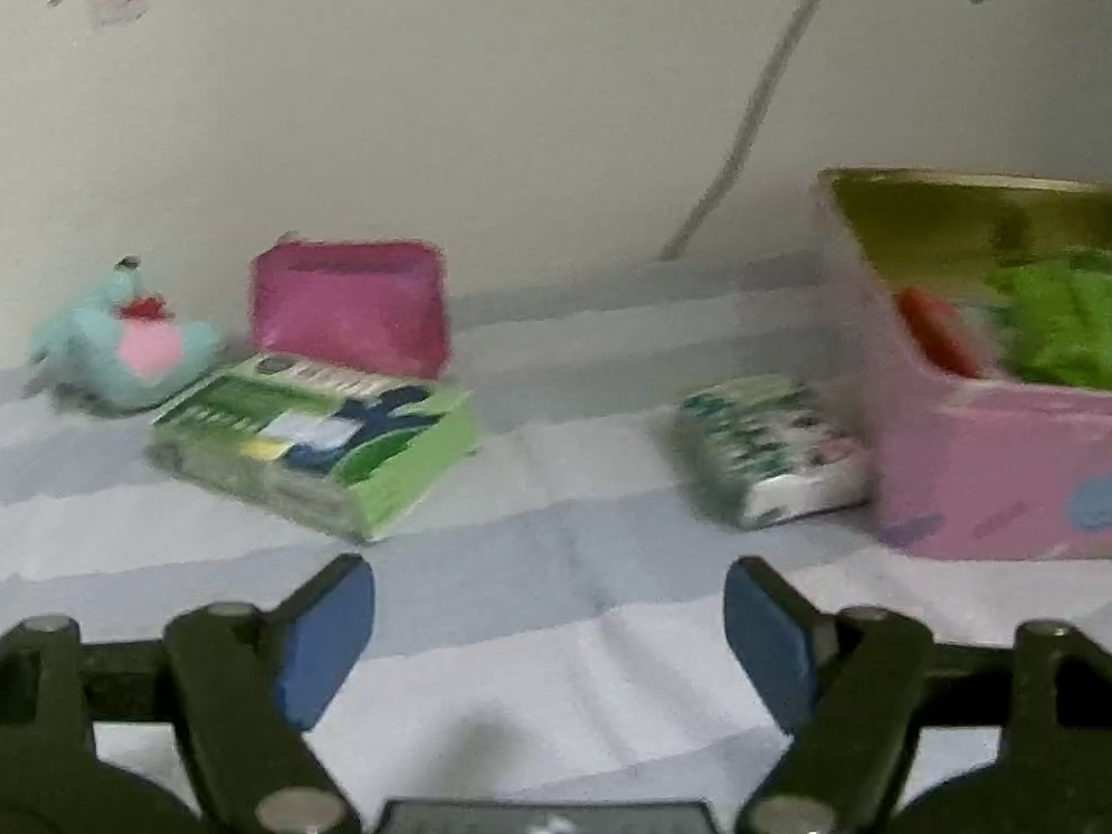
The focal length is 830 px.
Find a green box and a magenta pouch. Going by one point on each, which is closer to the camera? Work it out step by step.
Green box: pixel (321, 443), depth ≈ 30.6 cm
Magenta pouch: pixel (349, 303), depth ≈ 39.0 cm
Comparison: 30.6 < 39.0
Closer to the camera: green box
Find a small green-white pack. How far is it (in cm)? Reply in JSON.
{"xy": [762, 465], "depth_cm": 28.5}
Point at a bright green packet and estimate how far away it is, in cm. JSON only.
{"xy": [1086, 331], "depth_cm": 28.3}
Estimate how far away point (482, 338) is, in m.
0.443
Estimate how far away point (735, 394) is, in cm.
32.8
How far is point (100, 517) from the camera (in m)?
0.310
